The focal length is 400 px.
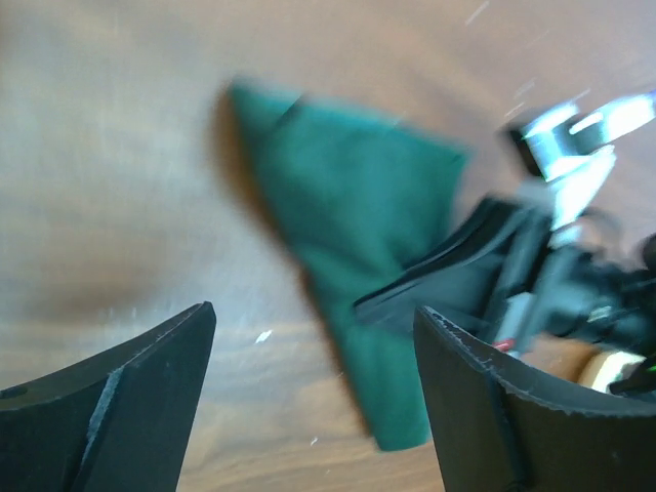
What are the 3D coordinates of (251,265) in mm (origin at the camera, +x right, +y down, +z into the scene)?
(-48, 10, 229)

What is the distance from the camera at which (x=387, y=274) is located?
25.3 cm

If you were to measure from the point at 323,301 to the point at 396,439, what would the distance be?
0.428 feet

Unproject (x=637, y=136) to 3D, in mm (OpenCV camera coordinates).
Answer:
(376, -140, 491)

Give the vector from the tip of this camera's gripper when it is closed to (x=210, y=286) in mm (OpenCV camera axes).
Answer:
(-59, -4, 69)

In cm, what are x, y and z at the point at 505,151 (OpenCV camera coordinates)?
(14.9, -8.5, 34.6)

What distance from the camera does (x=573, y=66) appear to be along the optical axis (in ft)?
1.280

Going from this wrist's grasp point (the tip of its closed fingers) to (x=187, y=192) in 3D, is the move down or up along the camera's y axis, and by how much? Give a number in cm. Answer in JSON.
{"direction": "up", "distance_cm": 5.4}

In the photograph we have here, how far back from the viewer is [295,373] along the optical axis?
10.05 inches

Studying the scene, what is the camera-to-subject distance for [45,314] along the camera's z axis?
6.97 inches

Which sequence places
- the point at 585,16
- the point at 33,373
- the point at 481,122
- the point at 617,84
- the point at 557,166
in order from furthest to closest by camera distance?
the point at 617,84 → the point at 585,16 → the point at 481,122 → the point at 557,166 → the point at 33,373

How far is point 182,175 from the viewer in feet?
0.662

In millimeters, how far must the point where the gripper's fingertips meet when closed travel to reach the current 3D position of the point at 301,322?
108

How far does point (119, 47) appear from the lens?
179mm

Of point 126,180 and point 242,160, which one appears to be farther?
point 242,160

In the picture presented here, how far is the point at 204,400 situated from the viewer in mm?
224

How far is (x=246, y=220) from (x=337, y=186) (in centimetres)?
5.8

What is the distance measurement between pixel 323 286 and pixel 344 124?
100mm

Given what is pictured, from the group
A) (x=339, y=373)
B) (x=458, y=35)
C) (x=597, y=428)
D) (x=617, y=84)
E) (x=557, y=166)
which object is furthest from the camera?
(x=617, y=84)

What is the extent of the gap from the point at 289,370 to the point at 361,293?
67 mm

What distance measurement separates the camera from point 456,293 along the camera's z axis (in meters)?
0.248

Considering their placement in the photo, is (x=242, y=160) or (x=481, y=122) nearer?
(x=242, y=160)

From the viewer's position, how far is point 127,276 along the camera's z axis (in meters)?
0.194

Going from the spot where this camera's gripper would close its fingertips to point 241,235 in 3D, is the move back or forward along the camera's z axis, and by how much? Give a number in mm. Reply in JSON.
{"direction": "forward", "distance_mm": 75}

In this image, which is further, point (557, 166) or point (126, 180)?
point (557, 166)

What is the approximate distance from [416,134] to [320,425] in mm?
213

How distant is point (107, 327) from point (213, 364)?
0.195 ft
